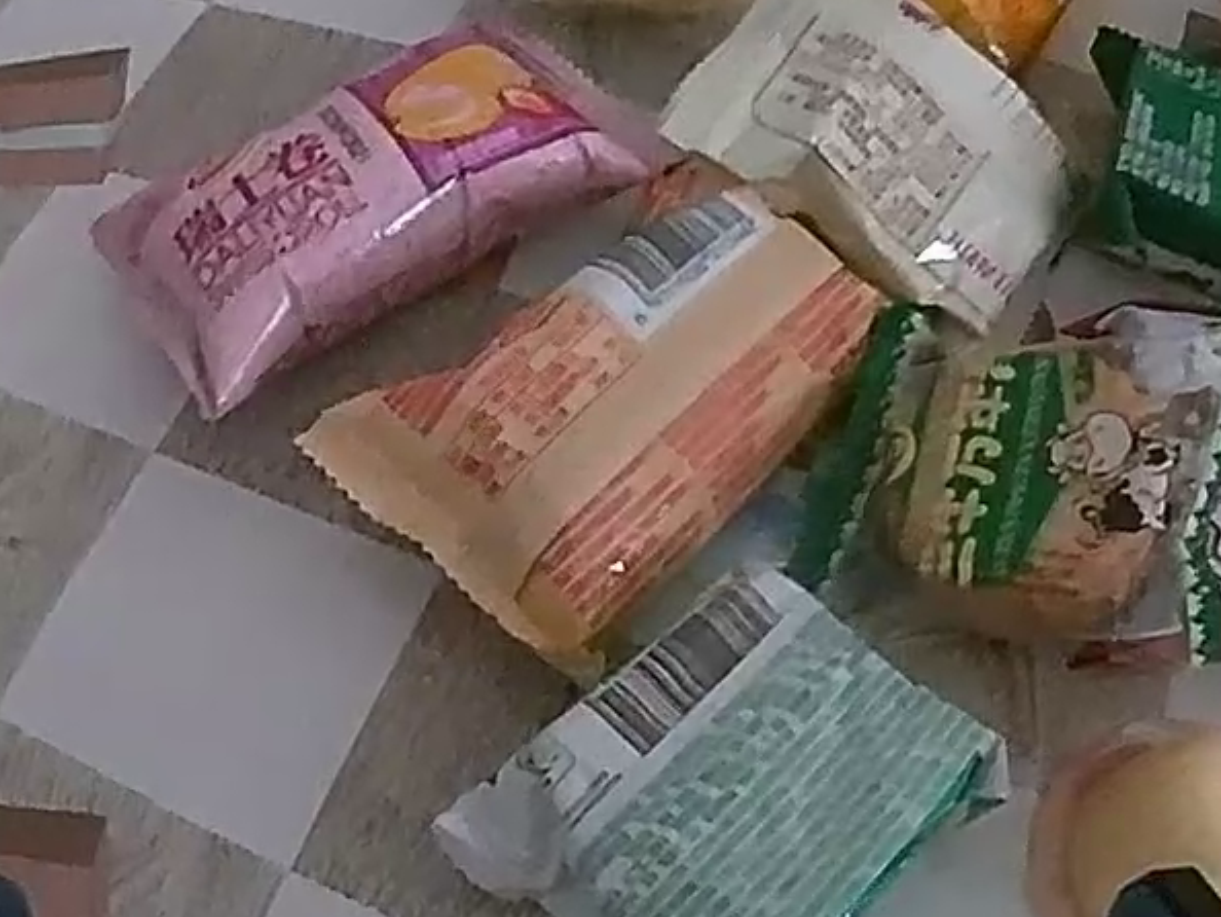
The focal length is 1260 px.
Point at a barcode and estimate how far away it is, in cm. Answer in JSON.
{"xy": [689, 656], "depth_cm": 19.2}
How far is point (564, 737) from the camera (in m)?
0.185
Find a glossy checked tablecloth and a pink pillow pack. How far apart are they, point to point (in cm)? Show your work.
Glossy checked tablecloth: pixel (75, 543), depth ≈ 23.6 cm
Pink pillow pack: pixel (358, 192), depth ≈ 22.6 cm
Offset across the image ≈ 8.7 cm
Depth offset = 23.6 - 22.6 = 1.0 cm
Distance = √(offset across the image² + depth offset²) = √(8.7² + 1.0²) = 8.8 cm
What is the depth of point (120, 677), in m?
0.222
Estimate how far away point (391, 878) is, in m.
0.204
